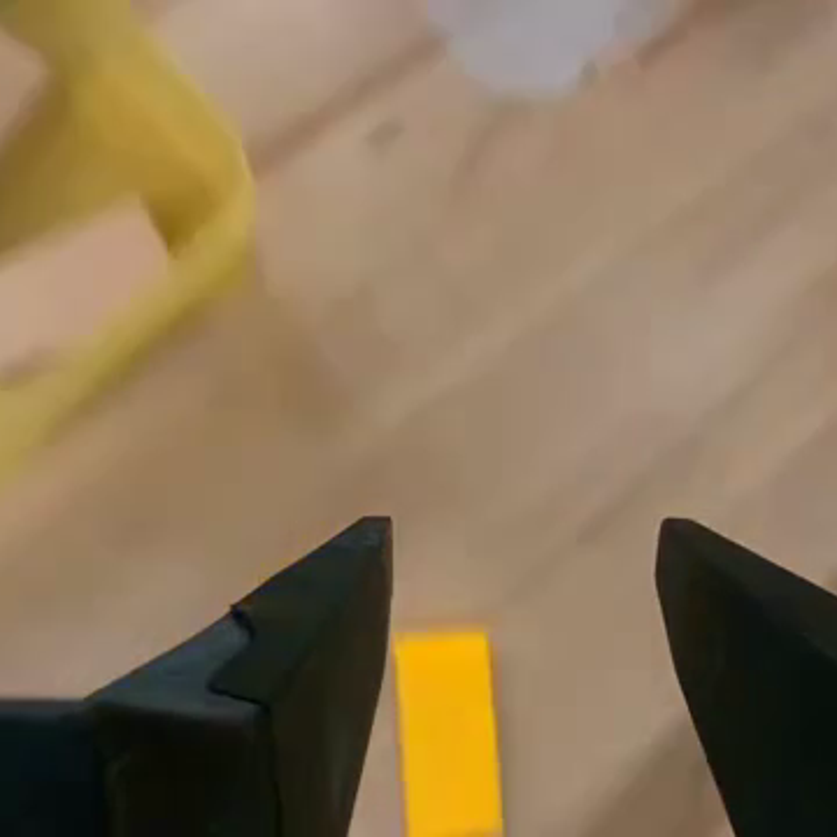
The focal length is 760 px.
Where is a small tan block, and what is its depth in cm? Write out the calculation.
Location: (33, 301)
Edges: (40, 241), (89, 339)
Size in pixels = √((89 − 40)² + (339 − 241)²) = 110 px
Real size ≈ 3.0 cm
Depth = focal length × real size / size in pixels = 760 × 3.0 / 110 = 20.7 cm
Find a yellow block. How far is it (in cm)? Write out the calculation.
Location: (447, 717)
Edges: (400, 738), (493, 732)
Size in pixels = √((493 − 400)² + (738 − 732)²) = 93 px
Real size ≈ 2.9 cm
Depth = focal length × real size / size in pixels = 760 × 2.9 / 93 = 23.7 cm
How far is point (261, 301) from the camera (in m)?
0.238
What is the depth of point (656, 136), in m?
0.256
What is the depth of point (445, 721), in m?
0.232
